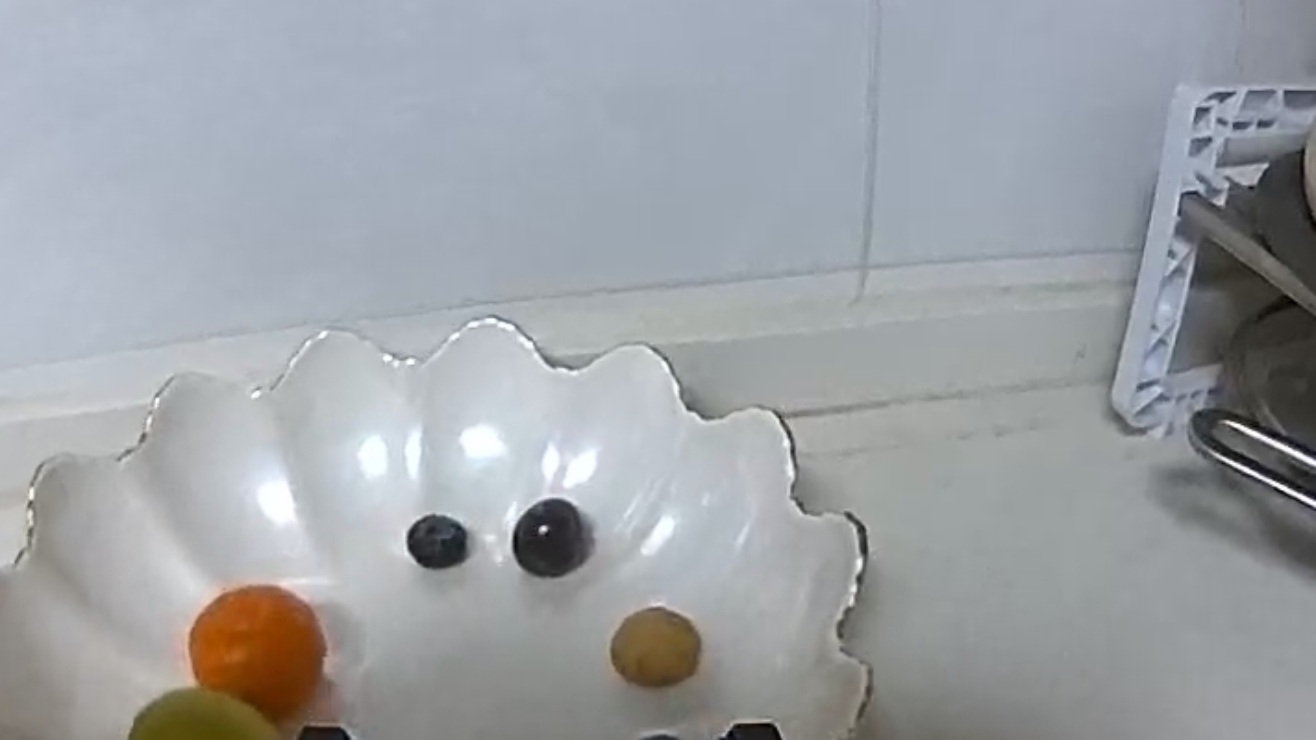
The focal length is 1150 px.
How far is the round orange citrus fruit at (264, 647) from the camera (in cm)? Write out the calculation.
Physical size ≈ 4.6 cm
Edges: (197, 615), (322, 675)
Apparent size = √((322 - 197)² + (675 - 615)²) = 139 px
Depth = focal length · physical size / apparent size = 1150 · 4.6 / 139 = 38.1 cm
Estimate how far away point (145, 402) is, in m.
0.472
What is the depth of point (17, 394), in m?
0.476
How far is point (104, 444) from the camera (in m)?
0.480
